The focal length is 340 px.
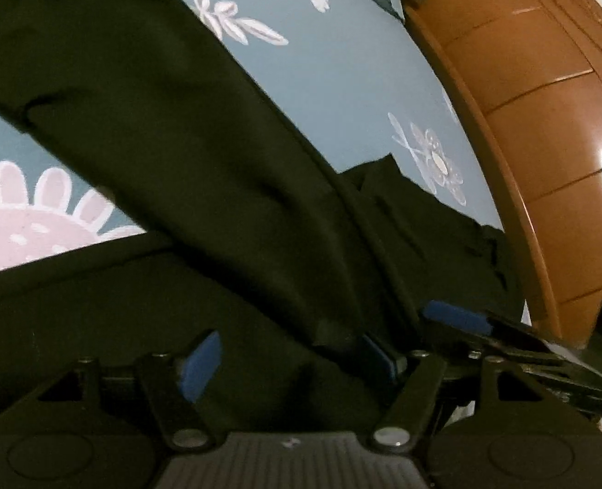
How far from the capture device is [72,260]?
129 mm

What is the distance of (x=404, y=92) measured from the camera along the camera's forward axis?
56.7 cm

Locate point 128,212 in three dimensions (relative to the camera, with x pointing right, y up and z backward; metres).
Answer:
(-0.089, 0.017, -0.161)

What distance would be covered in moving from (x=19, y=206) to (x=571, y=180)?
0.948m

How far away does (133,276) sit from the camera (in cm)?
14.9

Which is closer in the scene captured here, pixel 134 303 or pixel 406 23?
pixel 134 303

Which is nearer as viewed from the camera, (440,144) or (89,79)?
(89,79)

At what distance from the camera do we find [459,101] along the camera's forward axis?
80.4 centimetres

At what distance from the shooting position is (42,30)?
0.458 ft

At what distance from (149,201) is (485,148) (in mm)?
843

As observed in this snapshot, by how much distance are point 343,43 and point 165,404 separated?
1.720ft

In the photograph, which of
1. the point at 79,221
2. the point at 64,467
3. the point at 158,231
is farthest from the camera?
the point at 158,231

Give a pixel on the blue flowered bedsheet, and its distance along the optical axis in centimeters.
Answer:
(341,61), 41.7 centimeters

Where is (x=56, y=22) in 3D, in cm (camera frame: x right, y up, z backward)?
(-16.2, 15.2, -14.9)

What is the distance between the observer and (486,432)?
5.7 cm

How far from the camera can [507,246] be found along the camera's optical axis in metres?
0.510

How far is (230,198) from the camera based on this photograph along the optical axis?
192mm

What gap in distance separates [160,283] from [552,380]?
0.222 metres
